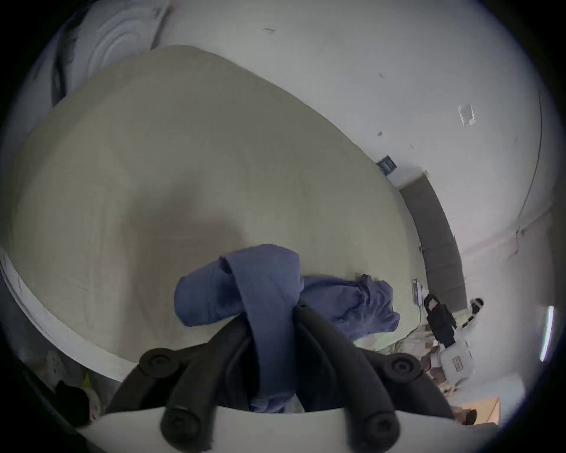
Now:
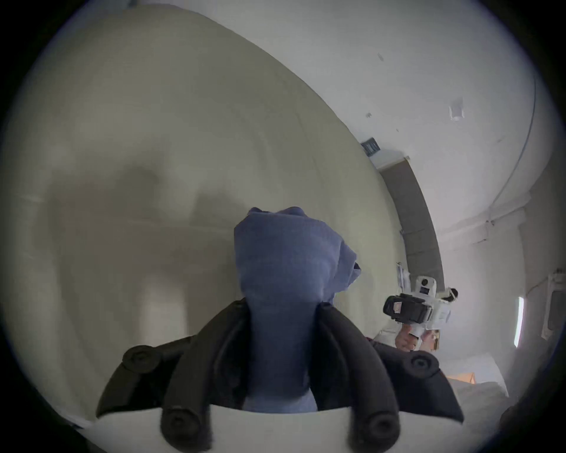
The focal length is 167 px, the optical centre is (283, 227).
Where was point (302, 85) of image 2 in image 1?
[309, 111]
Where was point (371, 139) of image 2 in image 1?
[387, 157]
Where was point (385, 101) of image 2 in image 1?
[392, 116]
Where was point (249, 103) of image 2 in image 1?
[243, 133]
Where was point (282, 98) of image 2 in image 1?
[279, 125]
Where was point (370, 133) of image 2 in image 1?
[385, 152]
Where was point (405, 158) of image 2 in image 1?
[423, 173]
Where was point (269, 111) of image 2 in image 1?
[261, 138]
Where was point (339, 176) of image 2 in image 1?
[332, 189]
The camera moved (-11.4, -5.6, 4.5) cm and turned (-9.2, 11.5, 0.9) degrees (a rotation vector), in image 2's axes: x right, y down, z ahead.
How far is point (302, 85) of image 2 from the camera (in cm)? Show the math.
Match in image 1: (309, 111)
Lens distortion: too large to triangulate
Depth by eye ~ 66.1 cm
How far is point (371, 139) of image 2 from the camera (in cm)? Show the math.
Match in image 1: (387, 157)
Lens distortion: too large to triangulate
Depth by eye ~ 109.3 cm
